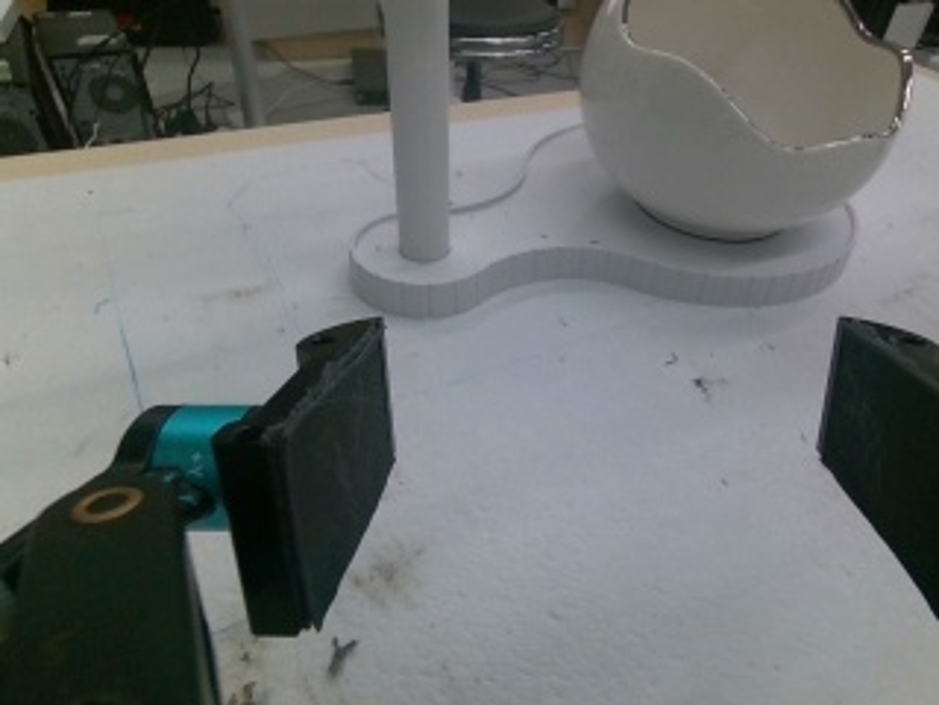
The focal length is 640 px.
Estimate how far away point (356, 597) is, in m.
0.160
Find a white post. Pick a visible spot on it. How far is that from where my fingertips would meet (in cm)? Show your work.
Where the fingertips would meet: at (606, 394), depth ≈ 11.4 cm
White post: at (429, 89), depth ≈ 21.2 cm
Ahead = object depth - fingertip depth = 21.2 - 11.4 = 9.8 cm
Right of the fingertips ≈ -5.0 cm
Down from the fingertips ≈ -9.5 cm
Total distance = sqrt(ahead^2 + right^2 + down^2) = sqrt(9.8^2 + (-5.0)^2 + (-9.5)^2) = 14.5 cm
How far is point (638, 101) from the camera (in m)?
0.238
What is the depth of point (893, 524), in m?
0.088
